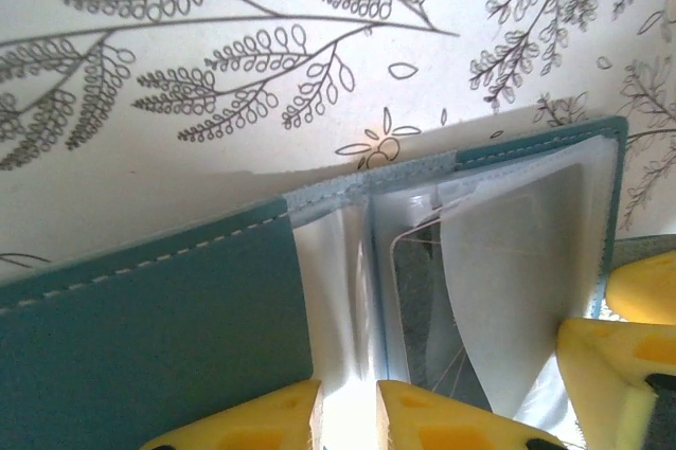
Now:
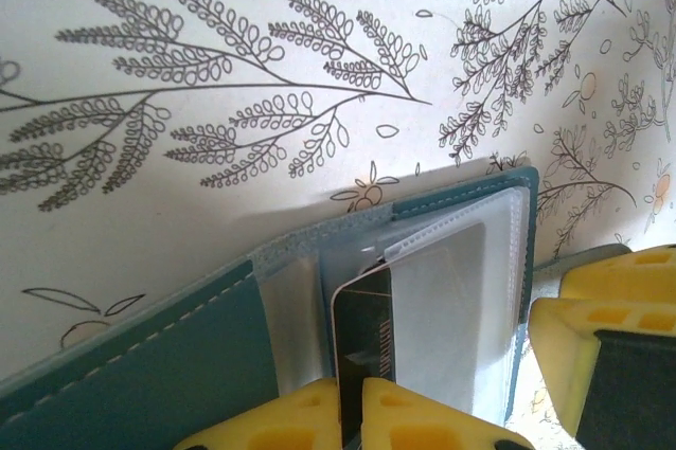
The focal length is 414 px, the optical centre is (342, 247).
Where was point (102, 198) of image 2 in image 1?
[67, 155]
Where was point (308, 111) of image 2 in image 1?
[301, 49]
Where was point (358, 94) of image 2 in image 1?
[363, 26]
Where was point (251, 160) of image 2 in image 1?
[236, 109]
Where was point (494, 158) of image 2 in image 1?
[543, 101]
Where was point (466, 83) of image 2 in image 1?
[505, 7]
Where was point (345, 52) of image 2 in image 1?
out of view
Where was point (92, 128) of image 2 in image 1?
[46, 75]
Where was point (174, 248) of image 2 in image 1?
[154, 210]
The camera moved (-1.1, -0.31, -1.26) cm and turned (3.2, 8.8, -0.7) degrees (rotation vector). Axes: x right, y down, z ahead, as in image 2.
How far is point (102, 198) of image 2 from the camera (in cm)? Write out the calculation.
In image 1: (67, 155)
Lens distortion: small
Corrected for the turn = (67, 155) rotated by (-3.2, -8.8, 0.7) degrees = (-30, 165)
Shift in x = -30 − 102 = -132 px
Pixels from centre = -30 − 342 = -372 px
Depth = (focal length × move right − pixels from centre × move ahead) / shift = (414 × (-1.1) − (-372) × (-1.26)) / (-132) = (-455.4 − 468.72) / (-132) = -924.12 / (-132) = 7.0 cm
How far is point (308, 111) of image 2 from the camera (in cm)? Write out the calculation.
In image 1: (301, 49)
Lens distortion: small
Corrected for the turn = (301, 49) rotated by (-3.2, -8.8, 0.7) degrees = (239, 71)
Shift in x = 239 − 308 = -69 px
Pixels from centre = 239 − 342 = -103 px
Depth = (focal length × move right − pixels from centre × move ahead) / shift = (414 × (-1.1) − (-103) × (-1.26)) / (-69) = (-455.4 − 129.78) / (-69) = -585.18 / (-69) = 8.5 cm
